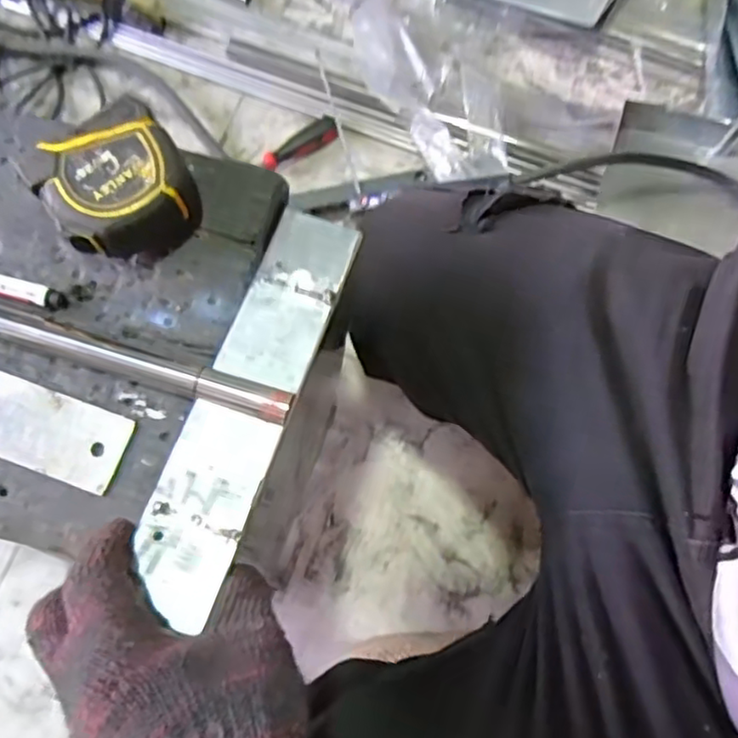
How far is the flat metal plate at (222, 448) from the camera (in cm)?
36.3
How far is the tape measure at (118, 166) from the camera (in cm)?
38.2
